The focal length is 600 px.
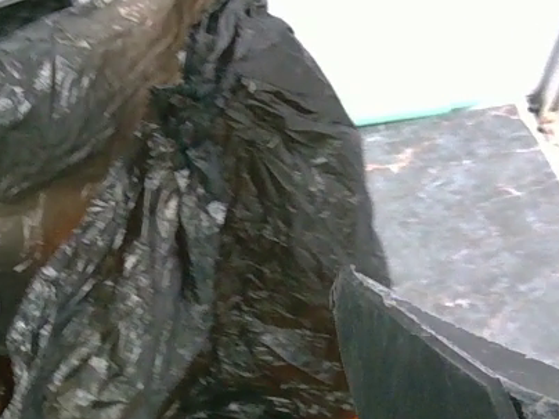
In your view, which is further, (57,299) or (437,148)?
(437,148)

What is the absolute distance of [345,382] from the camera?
30.6cm

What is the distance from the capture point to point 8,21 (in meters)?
0.501

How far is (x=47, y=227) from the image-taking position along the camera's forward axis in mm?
208

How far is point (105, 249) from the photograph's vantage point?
0.676ft

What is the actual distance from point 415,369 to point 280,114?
13.2 centimetres

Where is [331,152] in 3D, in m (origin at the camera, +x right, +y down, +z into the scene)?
(0.018, -0.021, 0.229)

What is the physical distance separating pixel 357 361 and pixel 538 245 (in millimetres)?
534

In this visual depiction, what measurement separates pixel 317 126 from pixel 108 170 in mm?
78

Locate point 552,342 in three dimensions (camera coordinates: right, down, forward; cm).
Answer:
(23.3, 11.6, 56.8)

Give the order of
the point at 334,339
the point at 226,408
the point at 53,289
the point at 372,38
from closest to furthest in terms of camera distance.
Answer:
the point at 53,289 < the point at 334,339 < the point at 226,408 < the point at 372,38

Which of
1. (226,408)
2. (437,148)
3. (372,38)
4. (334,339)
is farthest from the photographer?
(437,148)

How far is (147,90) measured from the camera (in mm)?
212

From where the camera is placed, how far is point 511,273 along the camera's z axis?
23.86 inches

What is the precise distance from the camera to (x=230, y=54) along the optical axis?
0.212 m

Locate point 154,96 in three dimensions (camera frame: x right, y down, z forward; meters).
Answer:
(-0.045, -0.040, 0.209)

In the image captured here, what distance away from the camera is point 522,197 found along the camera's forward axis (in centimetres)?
65.1

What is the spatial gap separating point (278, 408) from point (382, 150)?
42.8cm

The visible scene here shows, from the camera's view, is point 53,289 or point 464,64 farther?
point 464,64

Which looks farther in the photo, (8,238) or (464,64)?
(464,64)

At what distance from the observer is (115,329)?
207 mm

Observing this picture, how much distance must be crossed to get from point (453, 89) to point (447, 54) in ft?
0.173

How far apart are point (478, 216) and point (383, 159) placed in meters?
0.114
